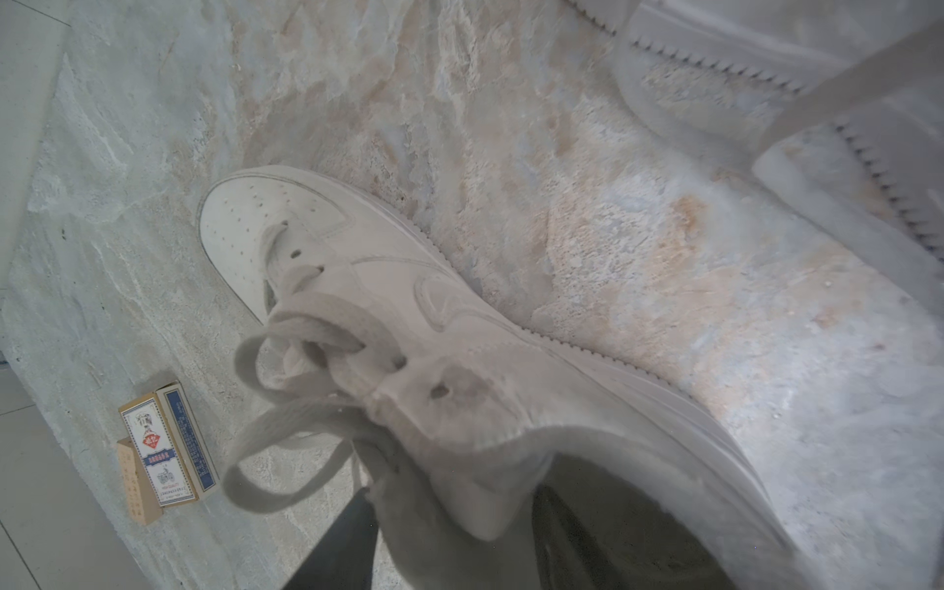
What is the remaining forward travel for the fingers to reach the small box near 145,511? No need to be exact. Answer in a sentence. For the fingertips to be even with the small box near 145,511, the arm must advance 12 centimetres.
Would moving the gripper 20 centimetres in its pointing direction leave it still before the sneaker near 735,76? No
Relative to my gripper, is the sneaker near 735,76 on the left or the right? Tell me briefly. The sneaker near 735,76 is positioned to the gripper's right.
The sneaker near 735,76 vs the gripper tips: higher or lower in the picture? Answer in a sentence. The sneaker near 735,76 is higher in the picture.
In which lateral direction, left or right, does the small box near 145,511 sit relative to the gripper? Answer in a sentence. Horizontally, the small box near 145,511 is offset from the gripper to the left.
